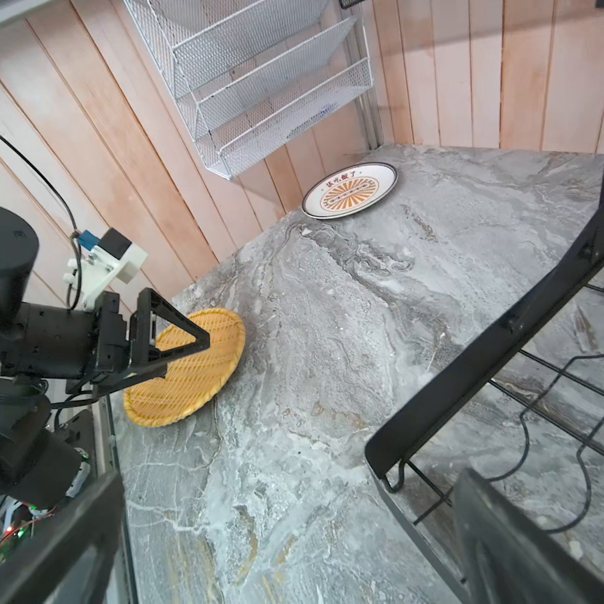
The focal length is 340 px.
How far are you from the yellow woven plate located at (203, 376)? Measure from the fingertips.
(A) 1.57 m
(B) 0.74 m
(C) 0.16 m
(D) 0.35 m

(D) 0.35 m

